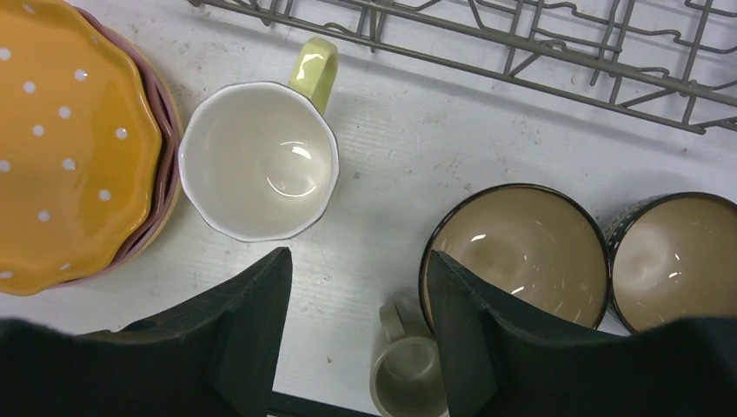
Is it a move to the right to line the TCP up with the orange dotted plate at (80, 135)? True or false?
false
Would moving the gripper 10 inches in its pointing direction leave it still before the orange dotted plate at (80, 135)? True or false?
false
